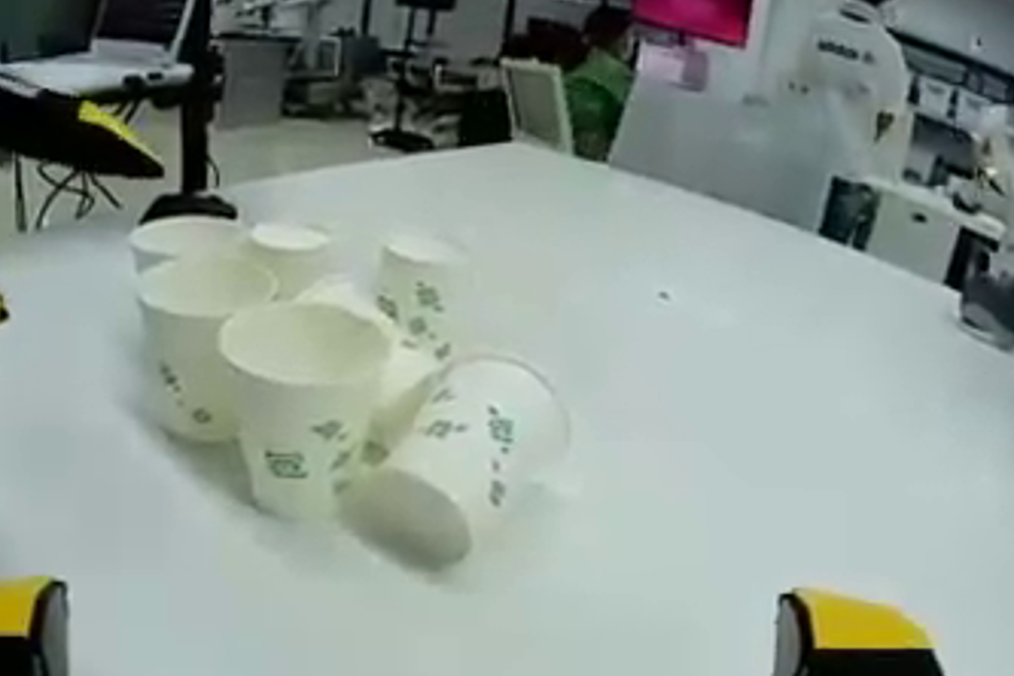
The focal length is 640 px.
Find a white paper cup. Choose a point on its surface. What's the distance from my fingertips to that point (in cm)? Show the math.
Where the fingertips would meet: pixel (470, 546), depth ~ 12.8 cm
White paper cup: pixel (214, 281), depth ~ 33.8 cm
Ahead = object depth - fingertip depth = 33.8 - 12.8 = 21.0 cm
Right of the fingertips ~ -12.1 cm
Down from the fingertips ~ -5.7 cm
Straight-line distance = sqrt(ahead**2 + right**2 + down**2) = sqrt(21.0**2 + (-12.1)**2 + (-5.7)**2) = 24.9 cm
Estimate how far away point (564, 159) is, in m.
1.269
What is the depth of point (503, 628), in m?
0.236
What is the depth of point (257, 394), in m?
0.251
